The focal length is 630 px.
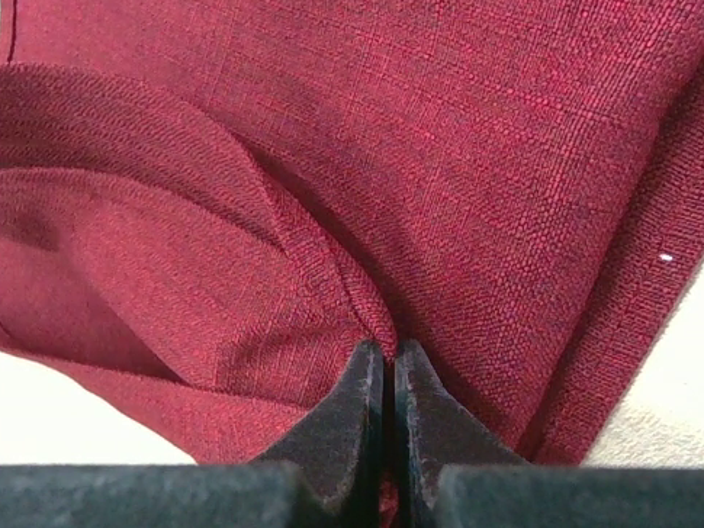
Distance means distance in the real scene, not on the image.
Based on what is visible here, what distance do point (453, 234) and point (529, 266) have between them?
0.020 metres

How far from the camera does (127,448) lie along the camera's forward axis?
24.2 cm

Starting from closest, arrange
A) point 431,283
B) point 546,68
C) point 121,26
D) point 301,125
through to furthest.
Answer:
point 546,68, point 431,283, point 301,125, point 121,26

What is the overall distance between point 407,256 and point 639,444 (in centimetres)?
6.4

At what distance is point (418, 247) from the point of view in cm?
14.5

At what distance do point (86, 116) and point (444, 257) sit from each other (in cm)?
11.3

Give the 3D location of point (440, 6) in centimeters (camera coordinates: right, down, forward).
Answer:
(1.9, -5.5, 13.6)

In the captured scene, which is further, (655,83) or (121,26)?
(121,26)

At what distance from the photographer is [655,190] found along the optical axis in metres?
0.115

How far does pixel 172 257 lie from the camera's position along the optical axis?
19.0 centimetres

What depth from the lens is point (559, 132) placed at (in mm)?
118

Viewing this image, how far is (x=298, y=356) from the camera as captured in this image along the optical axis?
164mm

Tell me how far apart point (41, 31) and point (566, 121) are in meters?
0.211

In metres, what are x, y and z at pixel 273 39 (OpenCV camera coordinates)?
(-0.020, -0.058, 0.169)

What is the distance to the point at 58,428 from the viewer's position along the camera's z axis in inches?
10.87

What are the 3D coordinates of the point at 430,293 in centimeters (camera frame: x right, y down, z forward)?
(1.8, 0.7, 14.3)

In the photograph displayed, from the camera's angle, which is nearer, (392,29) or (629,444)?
(629,444)

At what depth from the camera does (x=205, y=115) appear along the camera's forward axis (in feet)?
0.617

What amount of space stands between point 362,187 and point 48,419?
0.203 metres

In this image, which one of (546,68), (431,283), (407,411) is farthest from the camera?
(431,283)

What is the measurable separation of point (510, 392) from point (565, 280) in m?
0.027

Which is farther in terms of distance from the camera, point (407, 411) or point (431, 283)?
point (431, 283)

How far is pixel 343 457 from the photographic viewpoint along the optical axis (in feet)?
0.260
